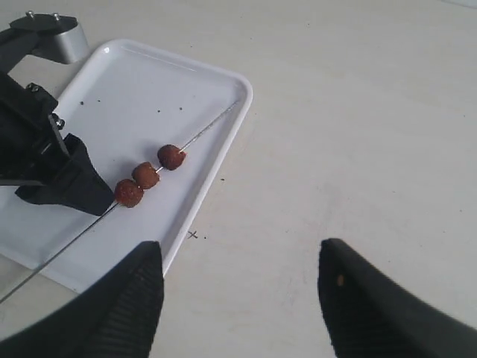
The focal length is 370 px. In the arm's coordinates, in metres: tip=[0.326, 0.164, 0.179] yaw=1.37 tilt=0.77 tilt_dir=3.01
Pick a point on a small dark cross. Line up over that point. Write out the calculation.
Small dark cross: at (194, 234)
Where the gripper would land: (249, 303)
Gap right in the picture ~ -0.051 m
Gap up in the picture ~ 0.058 m
Picture right, in the arm's axes = (cos(yaw), sin(yaw)) = (cos(1.37), sin(1.37)) = (0.199, 0.980)
Picture up, in the arm's axes = (-sin(yaw), cos(yaw)) = (-0.980, 0.199)
Move = gap right * picture right + gap up * picture up = -0.051 * (0.199, 0.980) + 0.058 * (-0.980, 0.199) = (-0.067, -0.038) m
New position = tip + move = (0.326, 0.164) + (-0.067, -0.038) = (0.259, 0.126) m
Distance to move = sqrt((-0.067)**2 + (-0.038)**2) = 0.077 m
Lined up before the move (within 0.02 m)? 0.077 >= 0.02, so no
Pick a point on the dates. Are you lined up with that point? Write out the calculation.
Dates: at (146, 175)
Where the gripper would land: (249, 303)
Gap right in the picture ~ -0.095 m
Gap up in the picture ~ 0.109 m
Picture right, in the arm's axes = (cos(yaw), sin(yaw)) = (cos(1.37), sin(1.37)) = (0.199, 0.980)
Picture up, in the arm's axes = (-sin(yaw), cos(yaw)) = (-0.980, 0.199)
Move = gap right * picture right + gap up * picture up = -0.095 * (0.199, 0.980) + 0.109 * (-0.980, 0.199) = (-0.126, -0.071) m
New position = tip + move = (0.326, 0.164) + (-0.126, -0.071) = (0.200, 0.093) m
Distance to move = sqrt((-0.126)**2 + (-0.071)**2) = 0.145 m
Lined up (within 0.02 m)? 0.145 >= 0.02, so no
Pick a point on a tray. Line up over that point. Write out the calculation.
Tray: at (127, 78)
Where the gripper would land: (249, 303)
Gap right in the picture ~ -0.139 m
Gap up in the picture ~ 0.240 m
Picture right, in the arm's axes = (cos(yaw), sin(yaw)) = (cos(1.37), sin(1.37)) = (0.199, 0.980)
Picture up, in the arm's axes = (-sin(yaw), cos(yaw)) = (-0.980, 0.199)
Move = gap right * picture right + gap up * picture up = -0.139 * (0.199, 0.980) + 0.240 * (-0.980, 0.199) = (-0.263, -0.088) m
New position = tip + move = (0.326, 0.164) + (-0.263, -0.088) = (0.063, 0.076) m
Distance to move = sqrt((-0.263)**2 + (-0.088)**2) = 0.277 m
Lined up before the move (within 0.02 m)? 0.277 >= 0.02, so no
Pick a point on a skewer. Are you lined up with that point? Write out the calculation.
Skewer: at (199, 135)
Where the gripper would land: (249, 303)
Gap right in the picture ~ -0.052 m
Gap up in the picture ~ 0.164 m
Picture right, in the arm's axes = (cos(yaw), sin(yaw)) = (cos(1.37), sin(1.37)) = (0.199, 0.980)
Picture up, in the arm's axes = (-sin(yaw), cos(yaw)) = (-0.980, 0.199)
Move = gap right * picture right + gap up * picture up = -0.052 * (0.199, 0.980) + 0.164 * (-0.980, 0.199) = (-0.171, -0.018) m
New position = tip + move = (0.326, 0.164) + (-0.171, -0.018) = (0.155, 0.146) m
Distance to move = sqrt((-0.171)**2 + (-0.018)**2) = 0.172 m
Lined up (within 0.02 m)? 0.172 >= 0.02, so no
